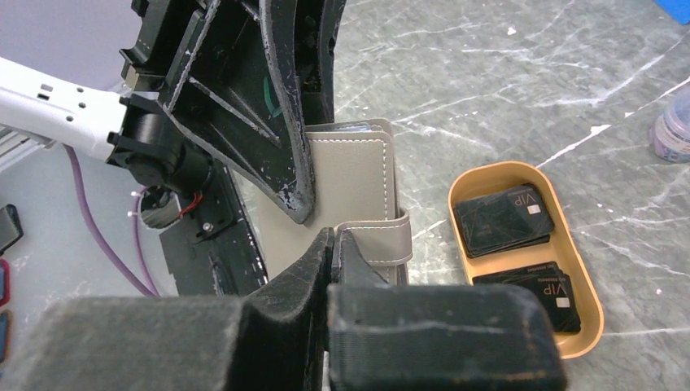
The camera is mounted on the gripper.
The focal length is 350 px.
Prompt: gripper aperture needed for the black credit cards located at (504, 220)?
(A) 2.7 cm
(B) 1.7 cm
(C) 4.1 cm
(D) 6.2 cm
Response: (D) 6.2 cm

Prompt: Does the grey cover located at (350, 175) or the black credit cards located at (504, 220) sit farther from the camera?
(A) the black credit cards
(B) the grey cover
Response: (A) the black credit cards

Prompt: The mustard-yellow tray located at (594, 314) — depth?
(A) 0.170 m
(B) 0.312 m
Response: (B) 0.312 m

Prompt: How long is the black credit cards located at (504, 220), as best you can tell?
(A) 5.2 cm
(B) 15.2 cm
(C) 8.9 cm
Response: (C) 8.9 cm

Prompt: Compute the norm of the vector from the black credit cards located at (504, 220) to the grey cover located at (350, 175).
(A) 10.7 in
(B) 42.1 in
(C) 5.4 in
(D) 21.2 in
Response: (A) 10.7 in

